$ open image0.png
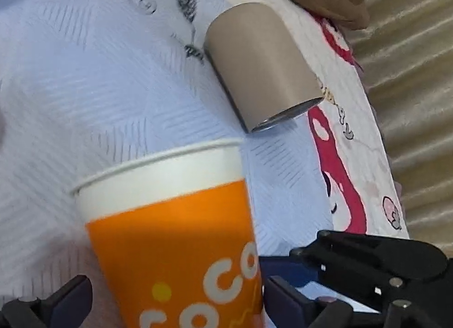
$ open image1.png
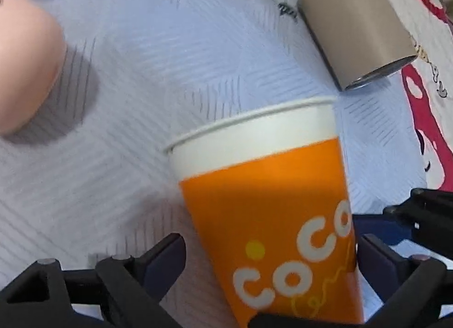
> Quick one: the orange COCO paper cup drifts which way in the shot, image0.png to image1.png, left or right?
Right
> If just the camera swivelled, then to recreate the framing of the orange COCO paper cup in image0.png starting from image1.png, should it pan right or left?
Right
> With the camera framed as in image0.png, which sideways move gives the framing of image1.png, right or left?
Left
